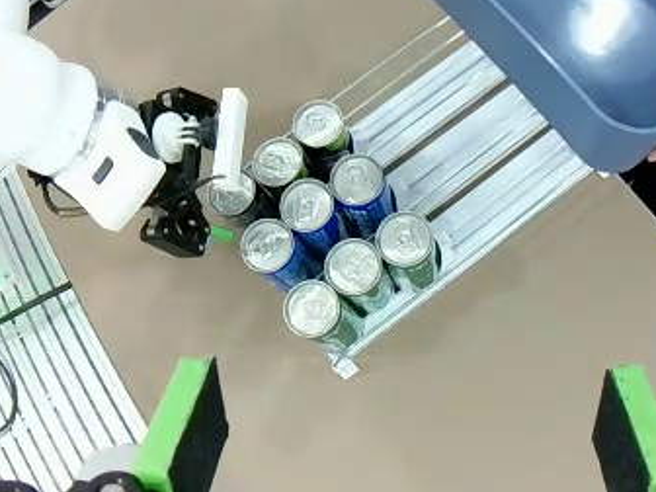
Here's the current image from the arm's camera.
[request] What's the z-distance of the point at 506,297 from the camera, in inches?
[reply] 28.9 in
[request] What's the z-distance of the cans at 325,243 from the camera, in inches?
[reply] 26.5 in
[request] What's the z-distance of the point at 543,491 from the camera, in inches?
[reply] 26.7 in
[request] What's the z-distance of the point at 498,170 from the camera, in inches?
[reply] 30.1 in
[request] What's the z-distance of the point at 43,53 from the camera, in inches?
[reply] 18.0 in
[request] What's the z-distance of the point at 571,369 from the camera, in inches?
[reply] 27.6 in
